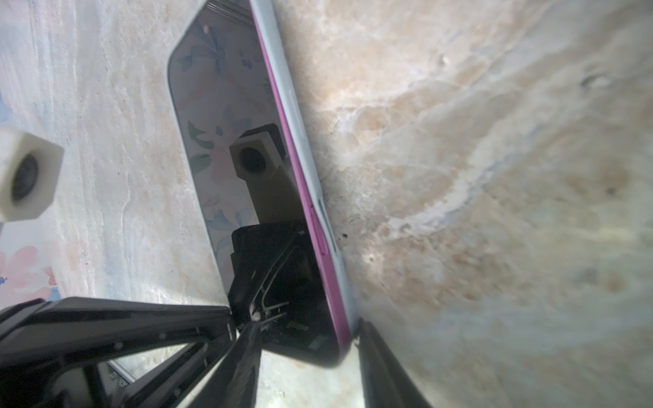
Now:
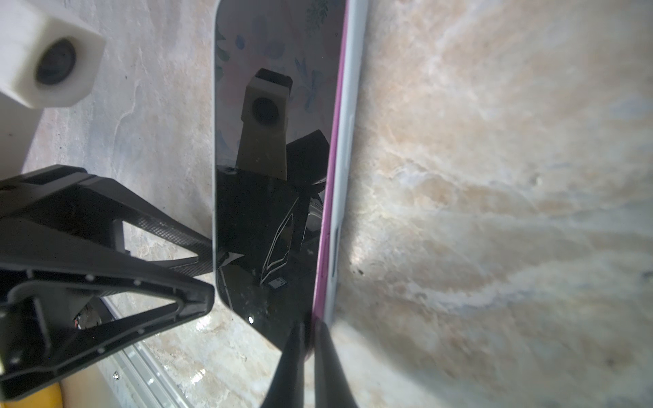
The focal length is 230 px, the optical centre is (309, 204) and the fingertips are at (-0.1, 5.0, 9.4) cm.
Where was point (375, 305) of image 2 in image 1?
[371, 262]
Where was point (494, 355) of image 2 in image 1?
[500, 250]
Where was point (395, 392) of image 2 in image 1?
[431, 351]
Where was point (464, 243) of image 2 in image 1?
[416, 153]
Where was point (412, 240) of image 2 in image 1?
[372, 177]
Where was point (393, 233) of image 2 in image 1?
[355, 181]
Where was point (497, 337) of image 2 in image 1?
[492, 230]
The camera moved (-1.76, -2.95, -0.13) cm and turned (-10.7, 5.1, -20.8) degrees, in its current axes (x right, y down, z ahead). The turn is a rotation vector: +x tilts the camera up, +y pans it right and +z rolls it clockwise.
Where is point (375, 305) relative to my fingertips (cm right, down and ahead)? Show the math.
Same point in image 1: (371, 262)
Lens distortion: small
Corrected for the turn = (371, 262) rotated by (10.7, -5.1, 20.8) degrees = (332, 232)
Parallax in y = 232 - 305 = -73 px
Pixels from centre = 232 - 204 = 28 px
Depth = (focal length * move down - pixels from centre * move ahead) / parallax = (230 * (-2.95) - 28 * (-0.13)) / (-73) = (-678.5 - (-3.64)) / (-73) = -674.86 / (-73) = 9.2 cm
Right of the camera ~ 2.7 cm
Down from the camera ~ 3.8 cm
From the fingertips = (right, down, depth) - fingertips = (2.7, 3.8, 9.2) - (-0.1, 5.0, 9.4) = (2.8, -1.2, -0.2) cm
Between the fingers? maybe
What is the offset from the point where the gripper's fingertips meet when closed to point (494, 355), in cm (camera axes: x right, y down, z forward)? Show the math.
Same point in image 1: (500, 250)
Lens distortion: small, but non-square pixels can throw off triangulation
Estimated depth ~ 7.7 cm
Right of the camera ~ 6.3 cm
Down from the camera ~ 4.8 cm
From the fingertips = (right, down, depth) - fingertips = (6.3, 4.8, 7.7) - (-0.1, 5.0, 9.4) = (6.4, -0.2, -1.7) cm
Between the fingers? no
